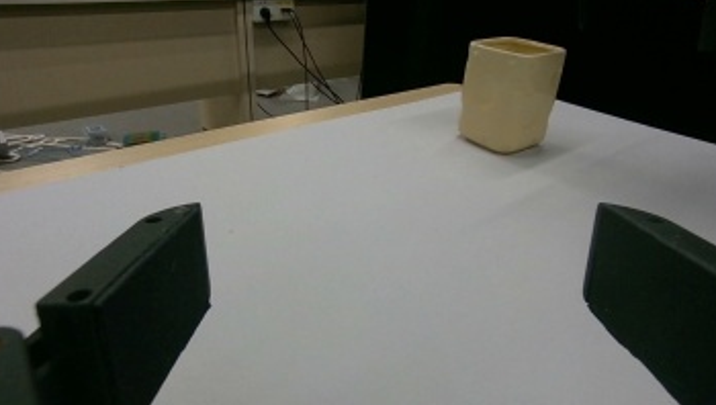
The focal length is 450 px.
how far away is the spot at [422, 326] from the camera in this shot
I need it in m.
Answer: 0.265
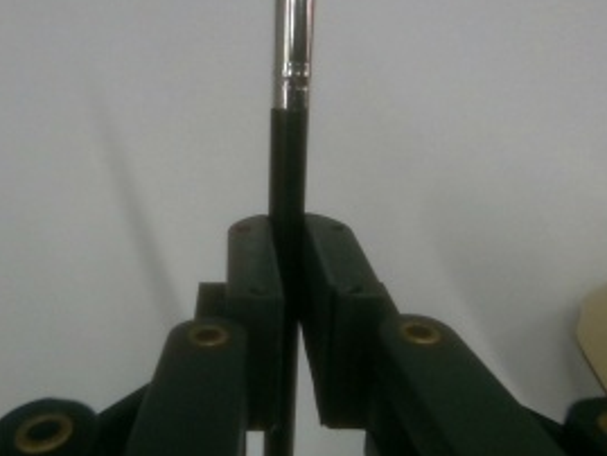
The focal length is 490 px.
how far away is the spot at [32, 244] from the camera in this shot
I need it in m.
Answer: 0.183
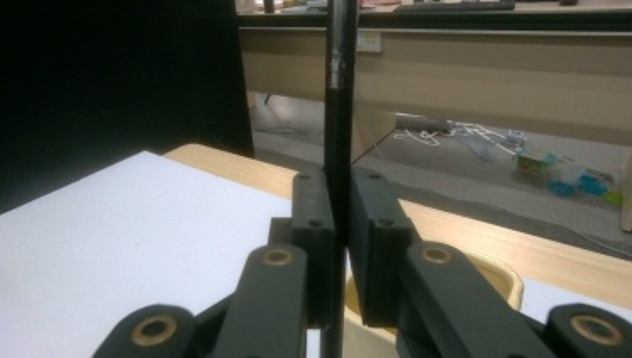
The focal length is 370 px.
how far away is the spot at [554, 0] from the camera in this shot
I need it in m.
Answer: 1.355
